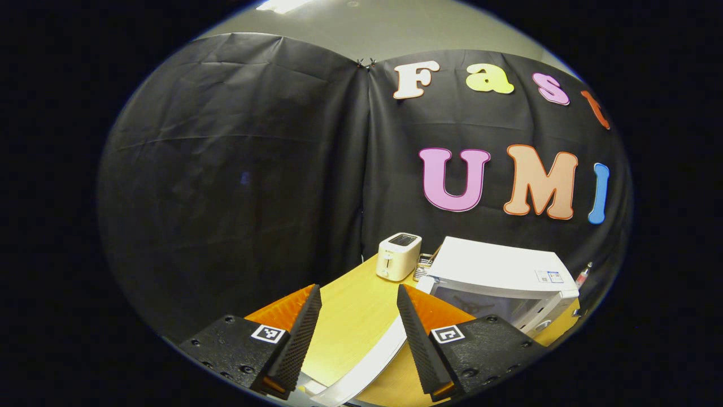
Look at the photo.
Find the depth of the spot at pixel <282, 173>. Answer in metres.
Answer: Roughly 0.617 metres
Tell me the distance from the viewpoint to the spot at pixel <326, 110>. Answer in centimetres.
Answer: Roughly 71.8 centimetres
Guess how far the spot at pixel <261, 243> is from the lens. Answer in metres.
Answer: Roughly 0.571 metres
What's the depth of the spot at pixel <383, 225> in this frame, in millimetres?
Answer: Roughly 907 millimetres
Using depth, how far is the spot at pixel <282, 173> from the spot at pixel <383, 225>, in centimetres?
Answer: Roughly 55.7 centimetres
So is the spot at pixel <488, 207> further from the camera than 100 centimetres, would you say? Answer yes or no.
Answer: No
